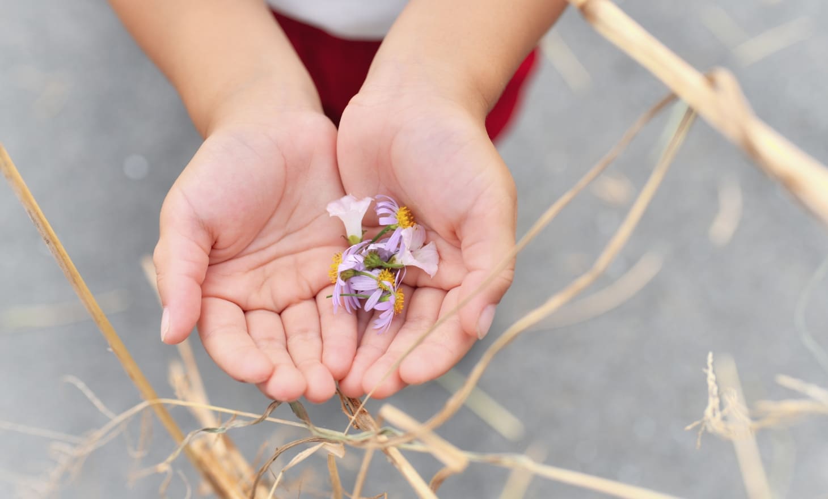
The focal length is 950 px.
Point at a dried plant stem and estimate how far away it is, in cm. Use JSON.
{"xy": [531, 235], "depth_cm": 36.0}
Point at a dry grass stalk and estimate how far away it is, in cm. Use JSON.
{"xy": [566, 290], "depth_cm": 34.3}
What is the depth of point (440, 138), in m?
0.512
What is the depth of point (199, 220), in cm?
49.7
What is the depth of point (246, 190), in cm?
51.6
